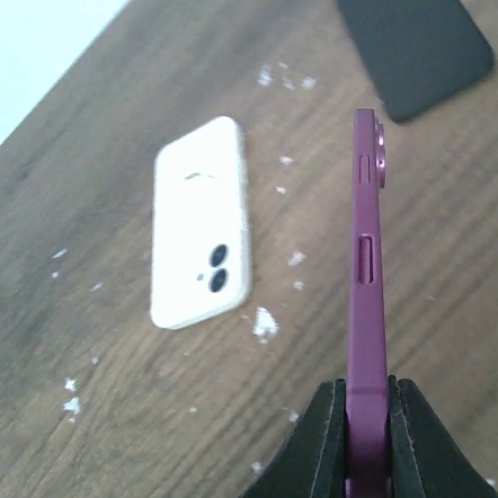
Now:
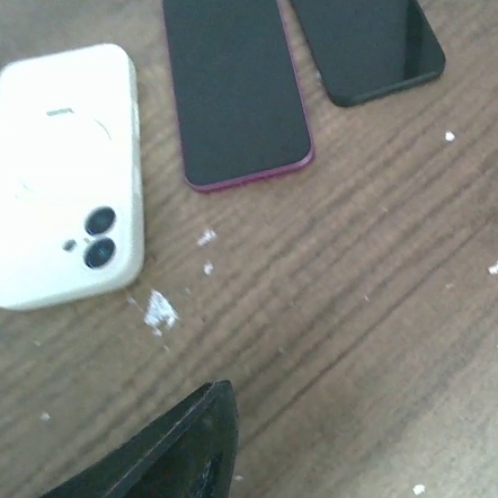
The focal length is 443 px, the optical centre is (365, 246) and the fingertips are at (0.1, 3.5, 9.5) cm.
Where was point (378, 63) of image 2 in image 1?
[430, 75]
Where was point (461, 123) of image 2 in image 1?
out of view
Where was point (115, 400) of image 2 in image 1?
[237, 396]
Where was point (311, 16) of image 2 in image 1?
[370, 47]
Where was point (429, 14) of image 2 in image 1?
[479, 16]
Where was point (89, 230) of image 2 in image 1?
[211, 263]
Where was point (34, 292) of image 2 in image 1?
[182, 315]
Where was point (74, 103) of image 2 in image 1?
[200, 167]
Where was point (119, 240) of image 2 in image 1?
[232, 269]
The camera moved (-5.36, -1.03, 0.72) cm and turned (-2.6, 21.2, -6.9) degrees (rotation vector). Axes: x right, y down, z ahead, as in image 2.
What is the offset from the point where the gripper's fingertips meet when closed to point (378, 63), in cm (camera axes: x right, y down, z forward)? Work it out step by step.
In image 1: (430, 75)
Lens distortion: small
With the camera's turn undone = (430, 75) rotated by (2.6, -21.2, 6.9) degrees = (286, 49)
Parallax in x = 286 - 378 = -92 px
Pixels from centre = 286 - 365 = -79 px
Depth = (focal length · move right - pixels from centre · move ahead) / parallax = (443 · (-5.36) - (-79) · 0.72) / (-92) = (-2374.48 - (-56.88)) / (-92) = -2317.6 / (-92) = 25.2 cm
Right of the camera = (x - centre x) · depth / focal length = (378 - 365) · 25.2 / 443 = 0.7 cm
Down from the camera = (y - centre y) · depth / focal length = (63 - 246) · 25.2 / 443 = -10.4 cm
Offset = (right, down, depth) - fingertips = (0.7, -10.4, 25.2) - (0.1, 3.5, 9.5) = (0.6, -13.9, 15.7) cm
Between the fingers? no
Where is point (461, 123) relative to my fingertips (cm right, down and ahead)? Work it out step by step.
In image 1: out of view, so can't triangulate
Depth ≈ 24.7 cm
Right of the camera = (x - centre x) · depth / focal length = (461 - 365) · 24.7 / 443 = 5.4 cm
Down from the camera = (y - centre y) · depth / focal length = (123 - 246) · 24.7 / 443 = -6.9 cm
Offset = (right, down, depth) - fingertips = (5.4, -6.9, 24.7) - (0.1, 3.5, 9.5) = (5.3, -10.4, 15.2) cm
Between the fingers? no
